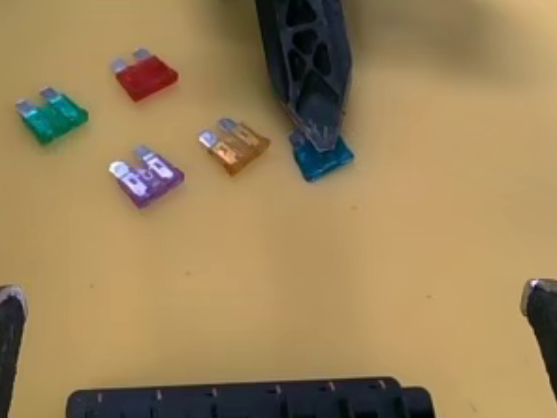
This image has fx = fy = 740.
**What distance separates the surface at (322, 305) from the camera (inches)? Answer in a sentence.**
In camera coordinates, the surface at (322, 305) has a depth of 8.9 inches.

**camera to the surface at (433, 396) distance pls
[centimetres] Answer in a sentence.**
From the viewpoint of this photo, the surface at (433, 396) is 22.0 centimetres away.

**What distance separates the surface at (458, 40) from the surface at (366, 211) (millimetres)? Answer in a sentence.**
A straight line from the surface at (458, 40) to the surface at (366, 211) would be 92 millimetres long.

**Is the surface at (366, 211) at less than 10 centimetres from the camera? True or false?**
False

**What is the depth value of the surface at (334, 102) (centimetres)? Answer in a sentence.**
In this image, the depth of the surface at (334, 102) is roughly 25.3 centimetres.

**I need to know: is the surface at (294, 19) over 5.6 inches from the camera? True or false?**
True

